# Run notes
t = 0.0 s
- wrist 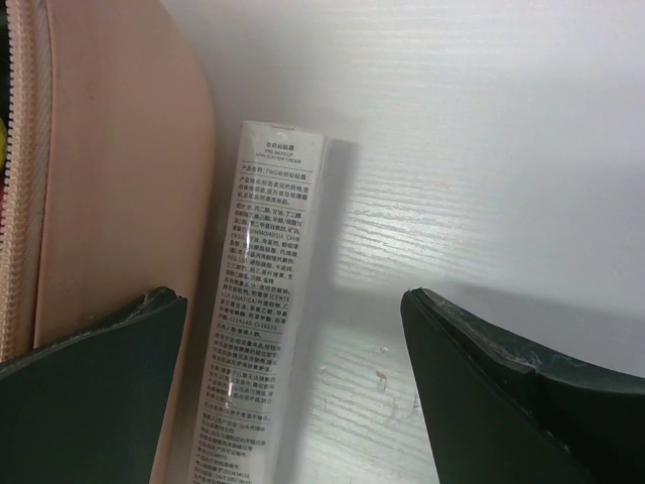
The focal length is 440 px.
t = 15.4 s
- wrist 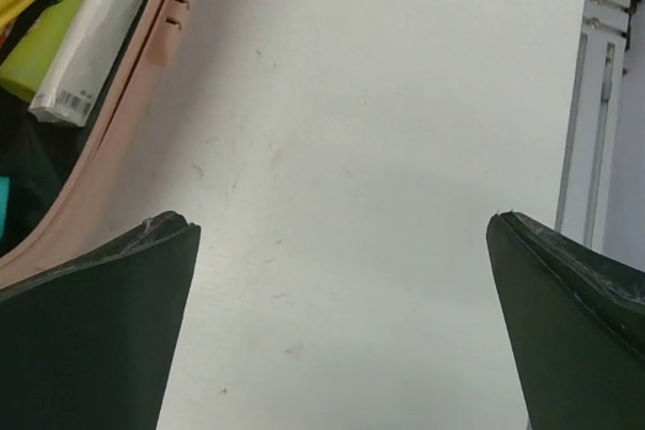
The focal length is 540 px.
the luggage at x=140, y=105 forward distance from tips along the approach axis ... 5.9 inches.
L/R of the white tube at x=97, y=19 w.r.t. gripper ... Left.
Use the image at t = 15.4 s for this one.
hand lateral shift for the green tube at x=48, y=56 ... 7.9 inches left.
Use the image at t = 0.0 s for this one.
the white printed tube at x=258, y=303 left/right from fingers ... 0.5 inches left.
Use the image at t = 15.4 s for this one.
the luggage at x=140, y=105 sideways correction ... 4.9 inches left.
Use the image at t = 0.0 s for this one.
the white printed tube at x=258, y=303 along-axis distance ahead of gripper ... 0.3 inches.
